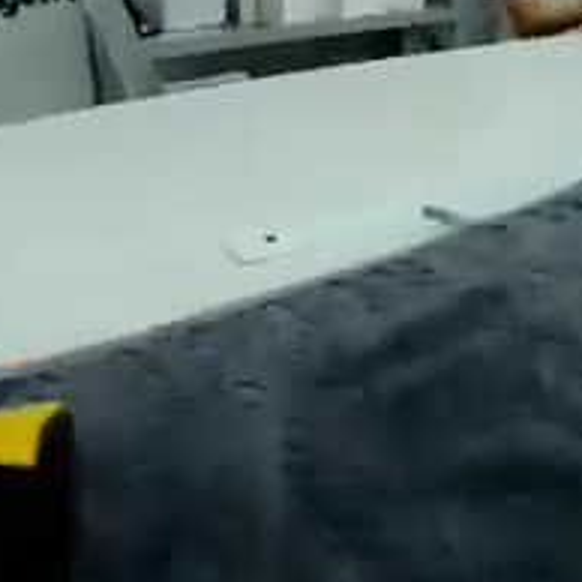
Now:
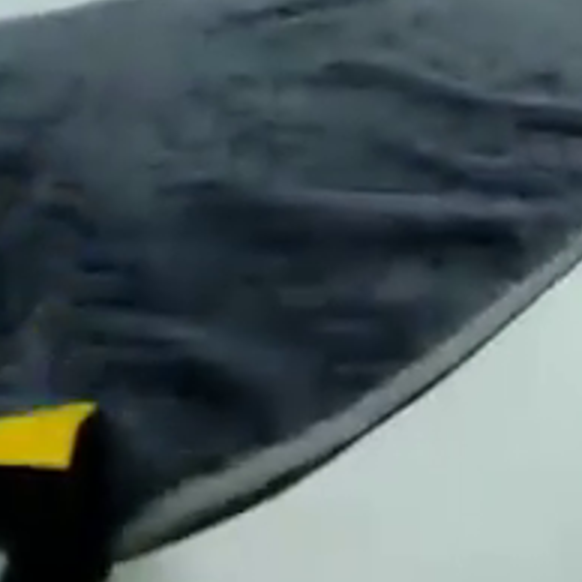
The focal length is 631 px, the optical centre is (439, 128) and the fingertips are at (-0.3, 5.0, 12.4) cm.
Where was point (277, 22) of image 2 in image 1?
[399, 370]
